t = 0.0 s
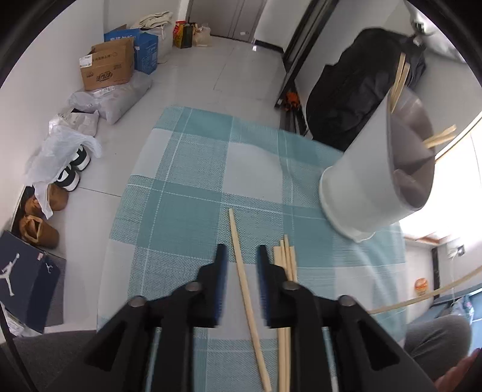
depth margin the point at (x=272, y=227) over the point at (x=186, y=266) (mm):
40
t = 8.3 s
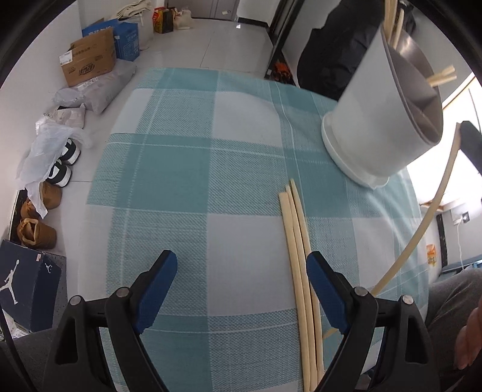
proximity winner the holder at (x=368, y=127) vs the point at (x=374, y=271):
holder at (x=368, y=127)
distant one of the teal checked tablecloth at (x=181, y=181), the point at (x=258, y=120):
point at (x=258, y=120)
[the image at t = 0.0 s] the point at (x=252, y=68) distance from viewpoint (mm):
1205
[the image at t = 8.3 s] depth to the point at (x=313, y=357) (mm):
106
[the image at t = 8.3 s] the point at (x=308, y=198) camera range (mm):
160
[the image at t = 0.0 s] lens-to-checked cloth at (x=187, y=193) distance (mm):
184
